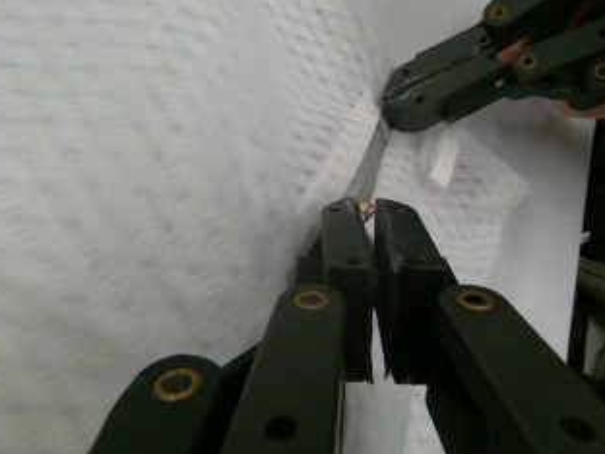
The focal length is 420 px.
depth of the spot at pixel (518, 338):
61 millimeters
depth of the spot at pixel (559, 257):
209 millimeters
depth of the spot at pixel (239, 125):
136 millimeters
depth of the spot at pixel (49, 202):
105 millimeters
